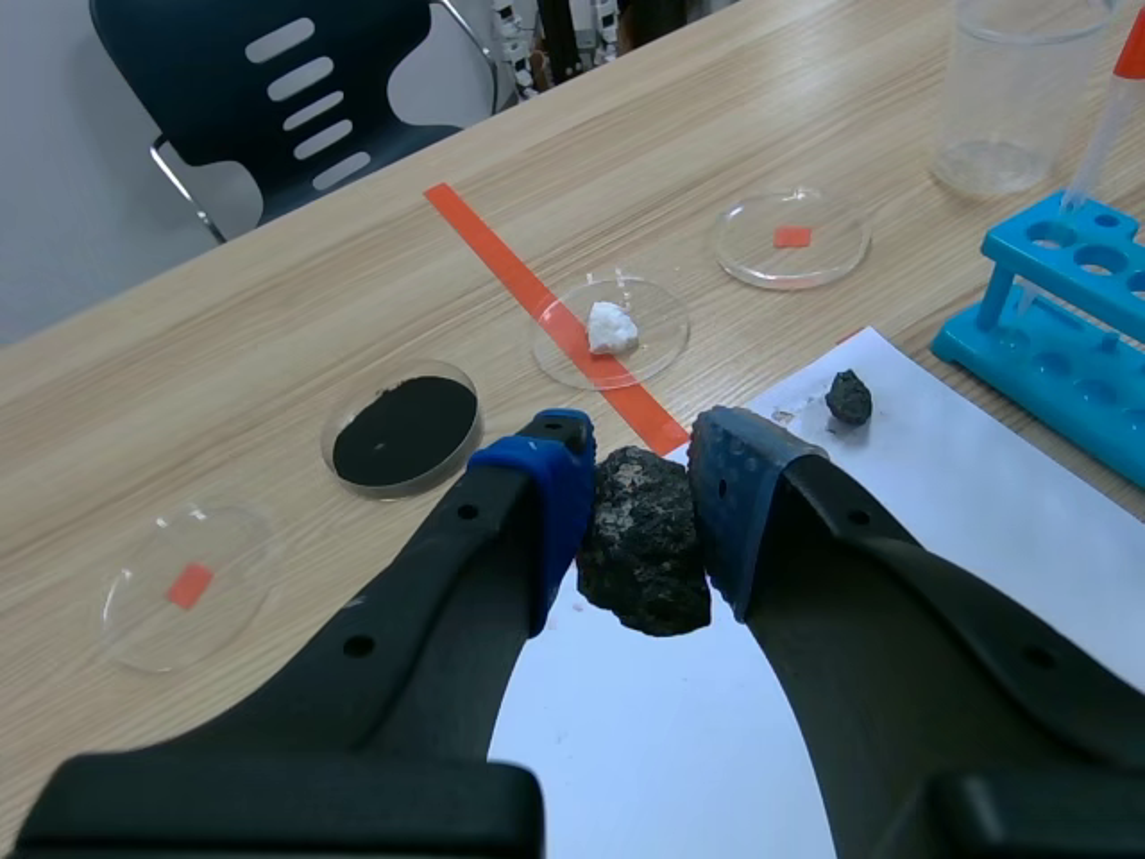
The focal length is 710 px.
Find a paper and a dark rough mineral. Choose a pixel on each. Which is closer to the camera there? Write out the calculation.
Paper: pixel (662, 743), depth ≈ 26.2 cm
Dark rough mineral: pixel (637, 559), depth ≈ 13.8 cm
Comparison: 13.8 < 26.2
Closer to the camera: dark rough mineral
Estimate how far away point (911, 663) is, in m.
0.082
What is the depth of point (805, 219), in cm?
43.4
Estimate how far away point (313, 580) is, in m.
0.336
